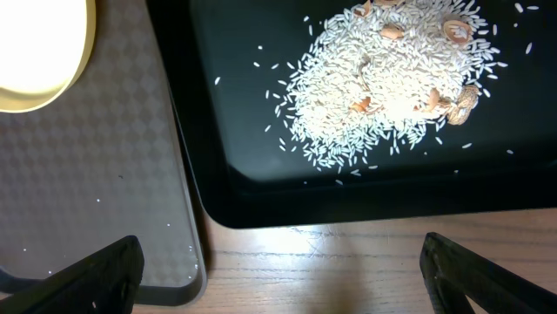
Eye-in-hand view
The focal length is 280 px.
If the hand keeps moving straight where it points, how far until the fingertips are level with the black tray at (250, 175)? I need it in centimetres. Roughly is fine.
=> 14 centimetres
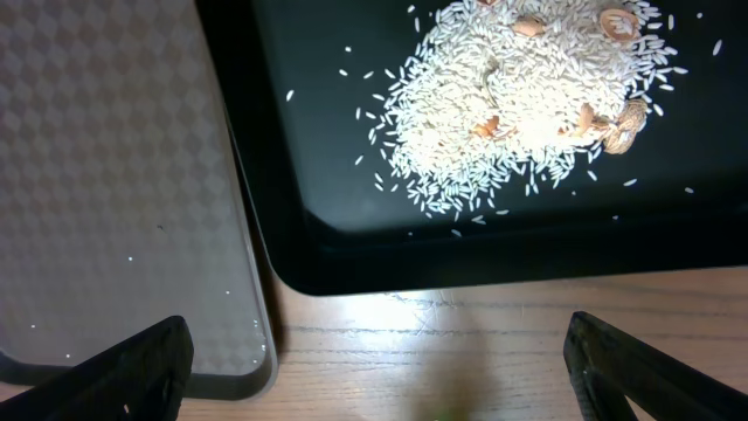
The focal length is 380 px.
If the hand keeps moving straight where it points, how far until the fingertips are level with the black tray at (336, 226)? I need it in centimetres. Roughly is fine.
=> 14 centimetres
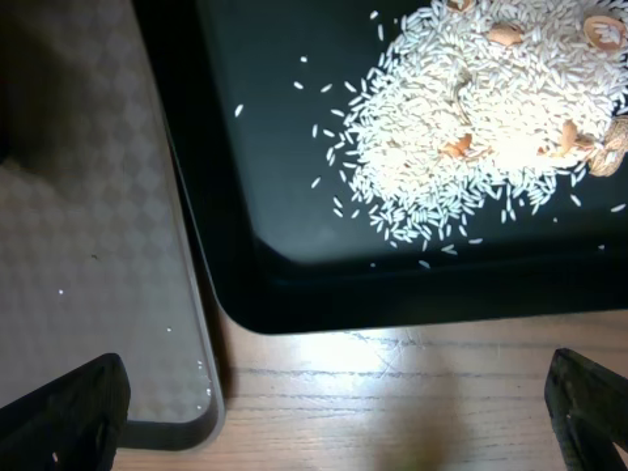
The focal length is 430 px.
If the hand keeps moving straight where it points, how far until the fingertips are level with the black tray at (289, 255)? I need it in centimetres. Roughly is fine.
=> 14 centimetres
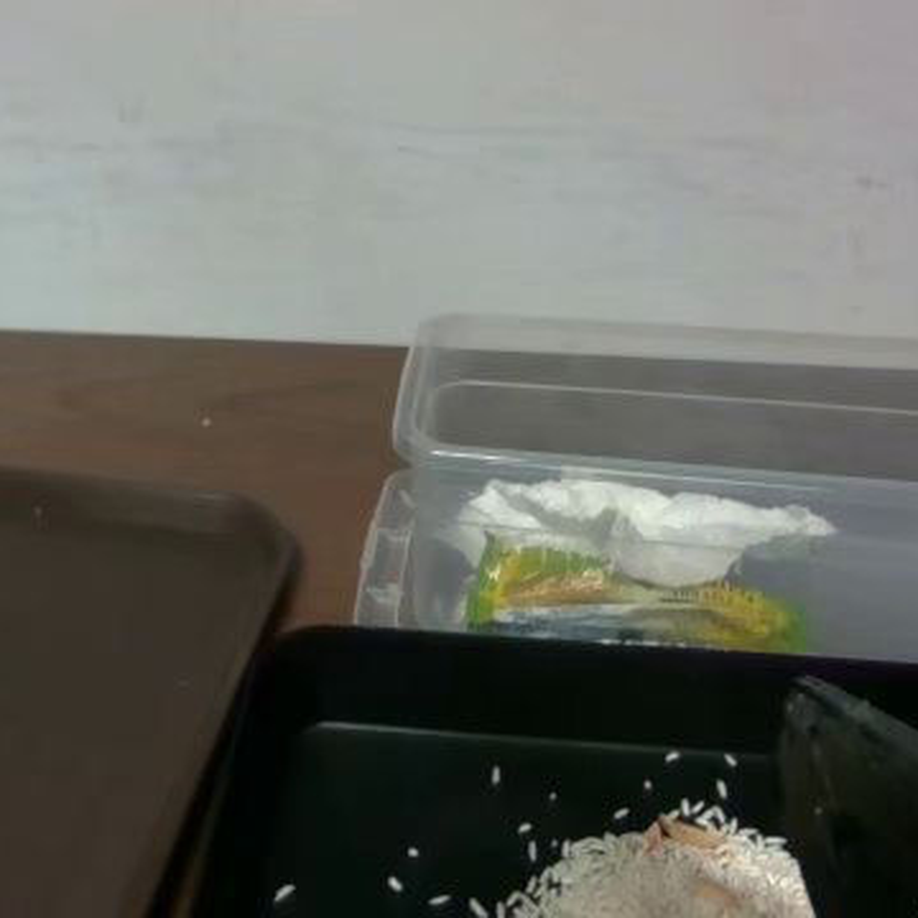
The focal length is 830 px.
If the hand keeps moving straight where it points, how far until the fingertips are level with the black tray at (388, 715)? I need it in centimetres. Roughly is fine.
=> 17 centimetres
